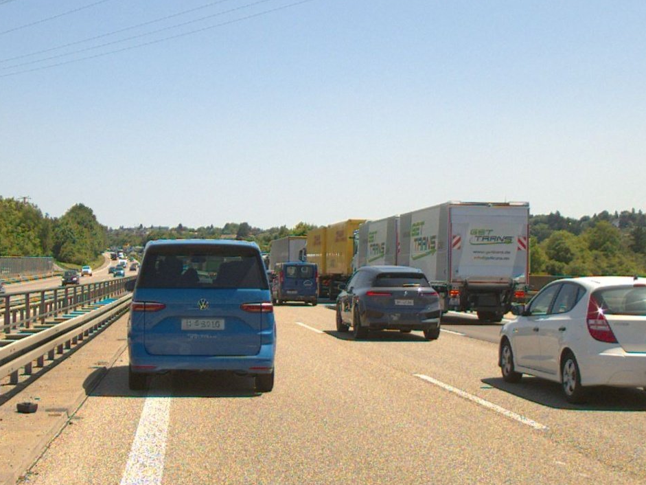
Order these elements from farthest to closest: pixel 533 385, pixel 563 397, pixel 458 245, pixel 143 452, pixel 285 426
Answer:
pixel 458 245
pixel 533 385
pixel 563 397
pixel 285 426
pixel 143 452

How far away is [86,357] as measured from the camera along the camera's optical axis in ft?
59.7

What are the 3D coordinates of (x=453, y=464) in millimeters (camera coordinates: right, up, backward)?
(1032, -1685, -8944)

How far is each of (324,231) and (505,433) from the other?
54.5 metres

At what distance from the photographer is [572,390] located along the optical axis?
45.8ft

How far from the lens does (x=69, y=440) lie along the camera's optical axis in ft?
31.9

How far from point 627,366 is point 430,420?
2.75 m

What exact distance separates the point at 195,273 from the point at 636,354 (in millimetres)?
5166

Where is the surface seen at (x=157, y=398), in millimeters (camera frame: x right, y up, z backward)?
(-1984, -1779, -13159)

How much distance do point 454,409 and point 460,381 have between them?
343 cm

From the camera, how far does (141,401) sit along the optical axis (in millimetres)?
12751

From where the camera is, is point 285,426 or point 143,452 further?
point 285,426

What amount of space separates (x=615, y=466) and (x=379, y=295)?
16821 millimetres

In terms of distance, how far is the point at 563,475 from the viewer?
28.3 feet

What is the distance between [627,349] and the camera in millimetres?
13050

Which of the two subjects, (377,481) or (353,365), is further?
(353,365)

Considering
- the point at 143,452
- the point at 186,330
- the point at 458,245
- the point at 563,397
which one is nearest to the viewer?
the point at 143,452

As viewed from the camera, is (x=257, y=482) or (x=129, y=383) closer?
(x=257, y=482)

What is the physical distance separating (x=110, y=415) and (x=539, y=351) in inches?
246

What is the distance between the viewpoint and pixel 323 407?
1251 cm

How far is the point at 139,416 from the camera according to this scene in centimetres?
1140

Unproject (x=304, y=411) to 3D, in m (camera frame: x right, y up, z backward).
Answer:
(-0.20, -1.77, -12.18)

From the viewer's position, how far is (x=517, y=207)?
116 ft
